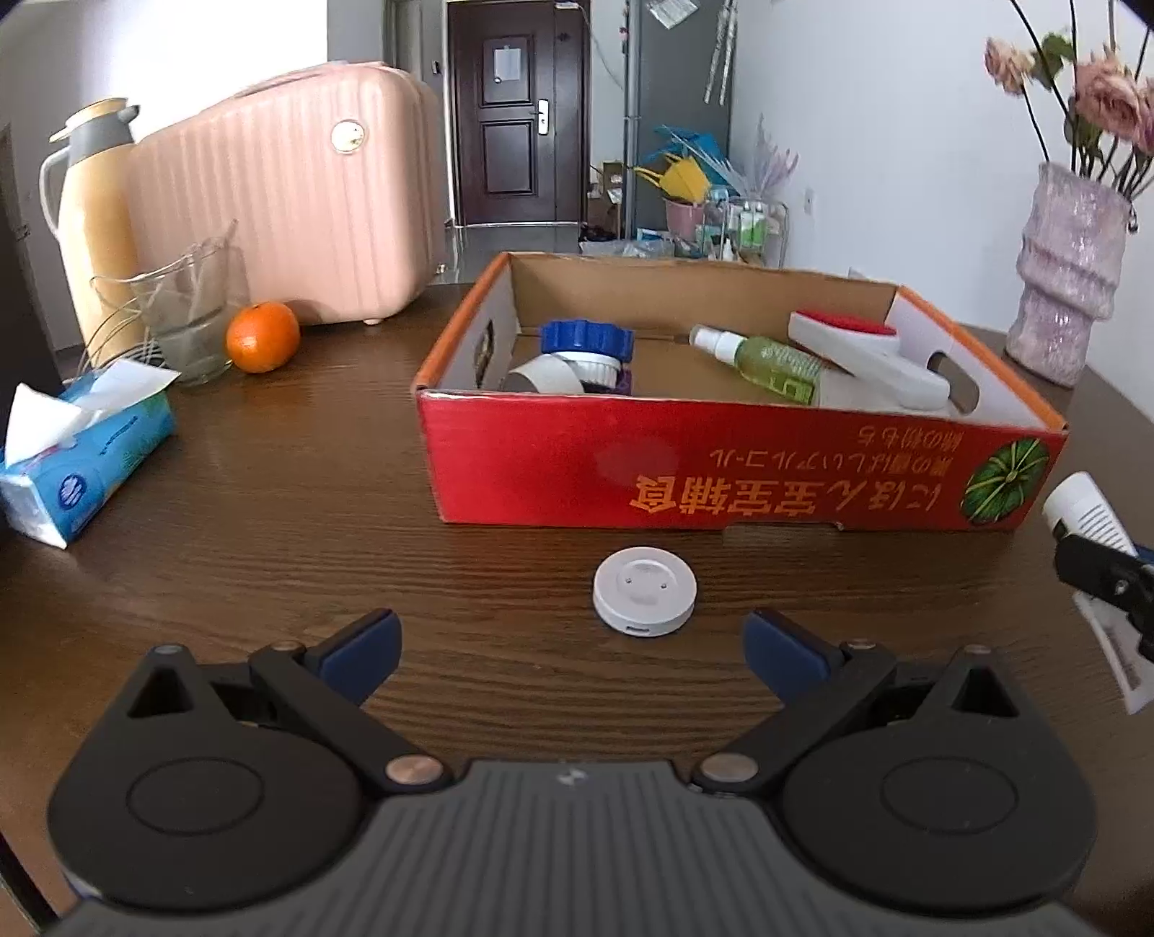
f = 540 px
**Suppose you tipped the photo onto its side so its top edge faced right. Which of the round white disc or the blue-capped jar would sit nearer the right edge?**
the blue-capped jar

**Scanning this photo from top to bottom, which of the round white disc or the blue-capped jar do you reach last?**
the round white disc

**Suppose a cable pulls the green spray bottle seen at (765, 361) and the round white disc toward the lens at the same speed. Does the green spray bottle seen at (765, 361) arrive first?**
no

